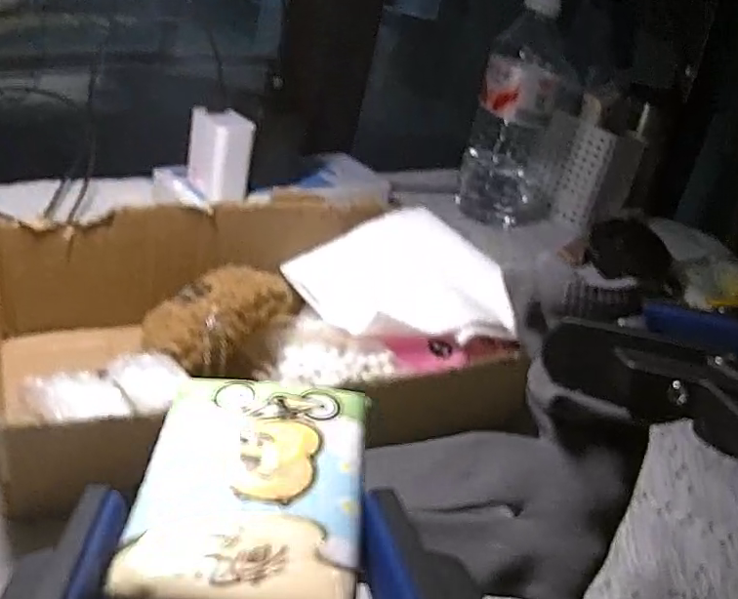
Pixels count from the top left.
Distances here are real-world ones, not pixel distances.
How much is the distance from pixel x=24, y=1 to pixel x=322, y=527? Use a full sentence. A straight line from pixel x=24, y=1 to pixel x=322, y=527 would be 491 mm long.
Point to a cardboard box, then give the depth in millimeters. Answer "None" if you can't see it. x=46, y=448, 161 mm
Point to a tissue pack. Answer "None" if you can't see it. x=251, y=506
